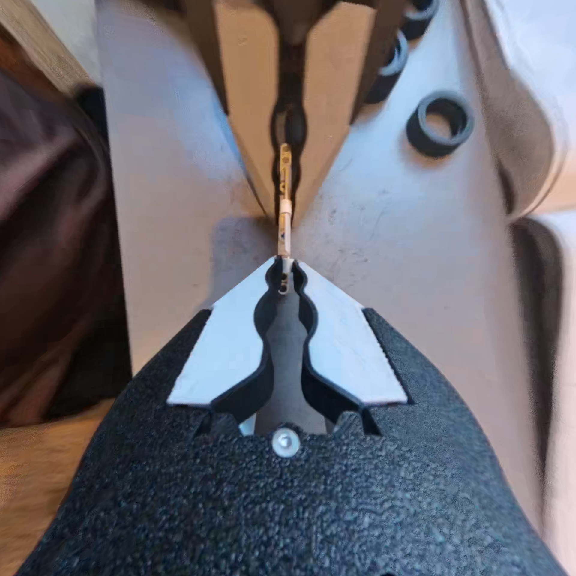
I want the one farther from the camera, the spot at (8, 476) or the spot at (44, 339). -> the spot at (8, 476)
So how much further back is the spot at (62, 379) than the spot at (435, 12), then? Measure in cm. No need to be exact. Spell it out. -> five centimetres
how far is the spot at (208, 17) from the spot at (435, 12) in real life
Measure in cm. No need to be exact. Spell it out. -> nineteen centimetres
Which is the more faraway one, the spot at (125, 347) or the spot at (208, 17)? -> the spot at (125, 347)
how far apart the spot at (62, 379) and the spot at (125, 347)
Measure in cm. No need to be exact. Spell it out. -> six centimetres
The spot at (198, 244) is how far from the camera? Measure in cm. No need to be exact. Spell it out. -> sixteen centimetres
